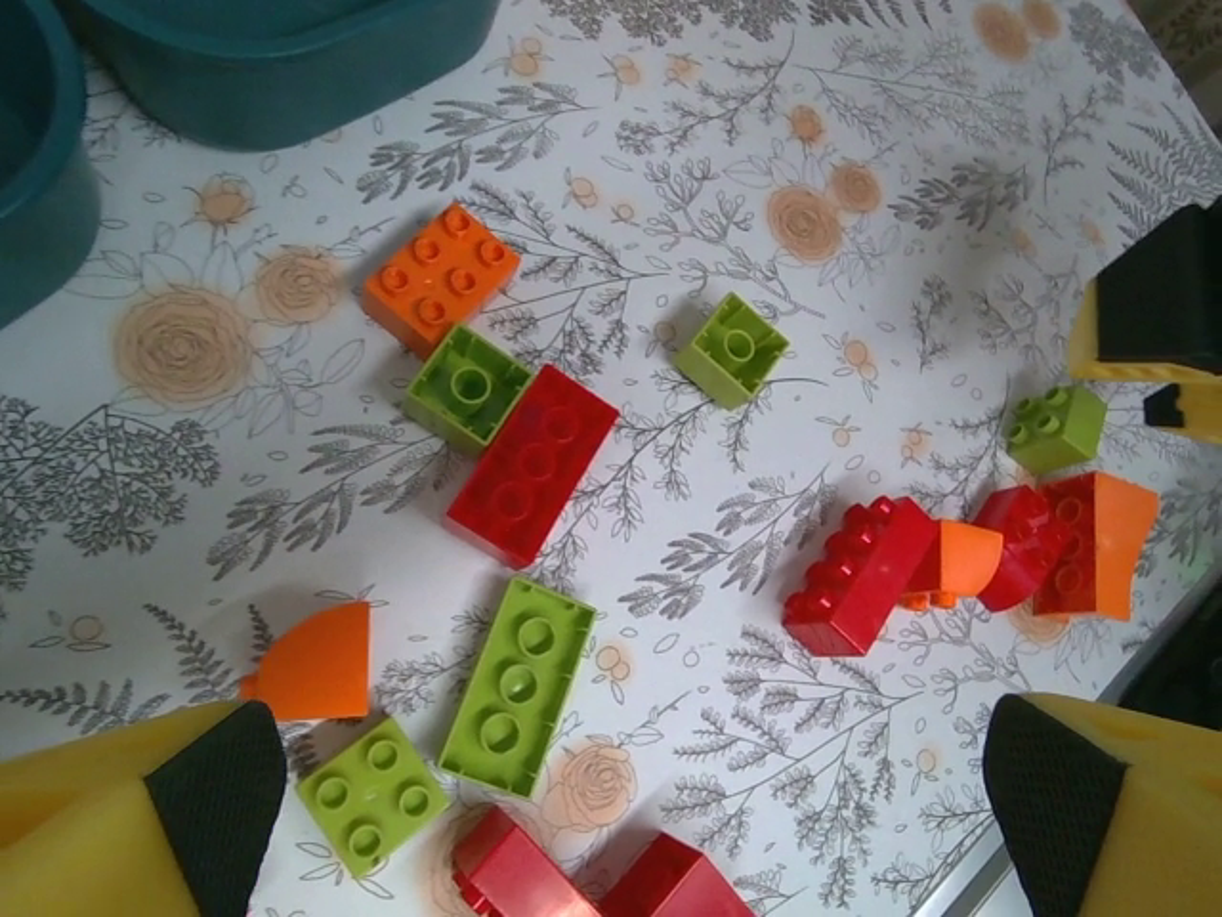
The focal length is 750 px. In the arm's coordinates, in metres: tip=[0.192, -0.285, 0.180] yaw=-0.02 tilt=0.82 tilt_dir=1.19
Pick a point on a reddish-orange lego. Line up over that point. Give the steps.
Reddish-orange lego: pixel (1110, 514)
Spot straight below the gripper: (453, 706)
Gap right in the picture ≈ 0.276 m
Gap up in the picture ≈ 0.075 m
Picture right, in the arm's axes = (cos(yaw), sin(yaw)) = (cos(-0.02), sin(-0.02)) = (1.000, -0.020)
Picture up, in the arm's axes = (-sin(yaw), cos(yaw)) = (0.020, 1.000)
Move = gap right × picture right + gap up × picture up = 0.276 × (1.000, -0.020) + 0.075 × (0.020, 1.000) = (0.278, 0.069) m
Goal = tip + move = (0.192, -0.285) + (0.278, 0.069) = (0.470, -0.216) m
Distance to move = √(0.278² + 0.069²) = 0.286 m
Already lined up (within 0.02 m)? 0.286 ≥ 0.02, so no
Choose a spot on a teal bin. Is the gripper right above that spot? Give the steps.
Teal bin: pixel (243, 75)
Spot straight below the gripper: (453, 706)
Gap right in the picture ≈ -0.079 m
Gap up in the picture ≈ 0.175 m
Picture right, in the arm's axes = (cos(yaw), sin(yaw)) = (cos(-0.02), sin(-0.02)) = (1.000, -0.020)
Picture up, in the arm's axes = (-sin(yaw), cos(yaw)) = (0.020, 1.000)
Move = gap right × picture right + gap up × picture up = -0.079 × (1.000, -0.020) + 0.175 × (0.020, 1.000) = (-0.075, 0.177) m
Goal = tip + move = (0.192, -0.285) + (-0.075, 0.177) = (0.117, -0.108) m
Distance to move = √((-0.075)² + 0.177²) = 0.192 m
Lined up (within 0.02 m)? 0.192 ≥ 0.02, so no
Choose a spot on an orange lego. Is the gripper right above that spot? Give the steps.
Orange lego: pixel (447, 272)
Spot straight below the gripper: (453, 706)
Gap right in the picture ≈ -0.013 m
Gap up in the picture ≈ 0.144 m
Picture right, in the arm's axes = (cos(yaw), sin(yaw)) = (cos(-0.02), sin(-0.02)) = (1.000, -0.020)
Picture up, in the arm's axes = (-sin(yaw), cos(yaw)) = (0.020, 1.000)
Move = gap right × picture right + gap up × picture up = -0.013 × (1.000, -0.020) + 0.144 × (0.020, 1.000) = (-0.010, 0.144) m
Goal = tip + move = (0.192, -0.285) + (-0.010, 0.144) = (0.182, -0.141) m
Distance to move = √((-0.010)² + 0.144²) = 0.144 m
Lined up (within 0.02 m)? 0.144 ≥ 0.02, so no
